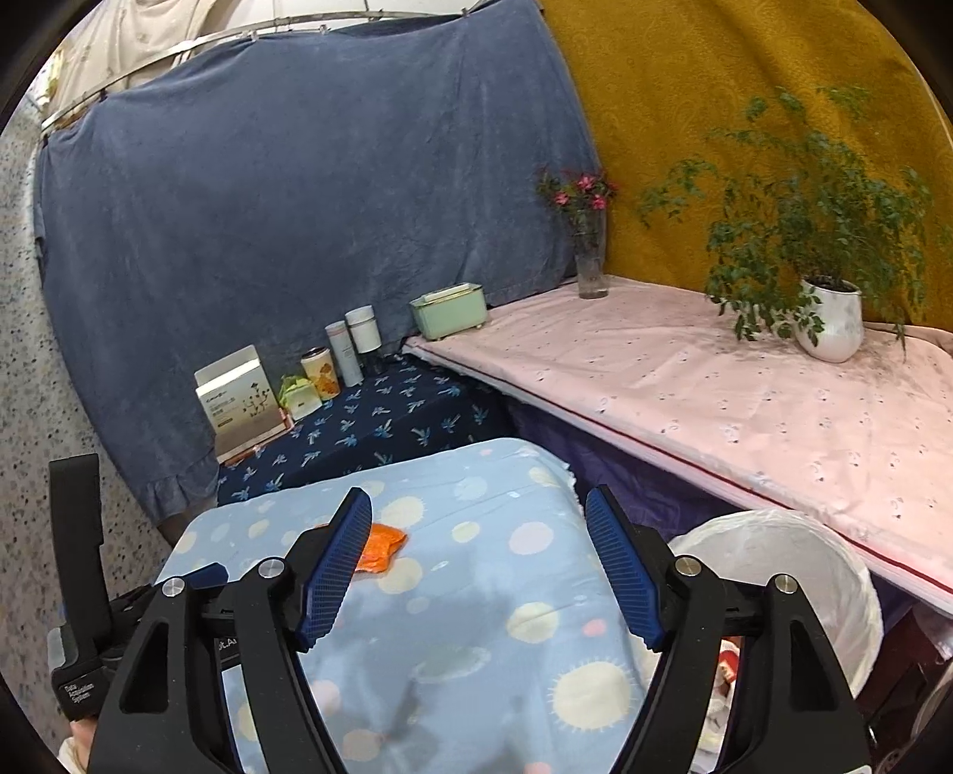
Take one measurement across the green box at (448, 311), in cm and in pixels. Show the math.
True size ≈ 20.0 cm
Edges: (415, 322), (485, 299)
Size in the image = √((485 − 415)² + (322 − 299)²) = 74 px
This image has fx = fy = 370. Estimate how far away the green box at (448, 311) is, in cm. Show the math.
Distance = focal length × true size / size in the image = 370 × 20.0 / 74 = 100.0 cm
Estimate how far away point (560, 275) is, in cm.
126.6
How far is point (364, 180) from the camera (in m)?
0.88
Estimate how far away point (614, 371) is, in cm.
61.5
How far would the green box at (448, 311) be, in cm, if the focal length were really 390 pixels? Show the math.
Distance = focal length × true size / size in the image = 390 × 20.0 / 74 = 105.4 cm
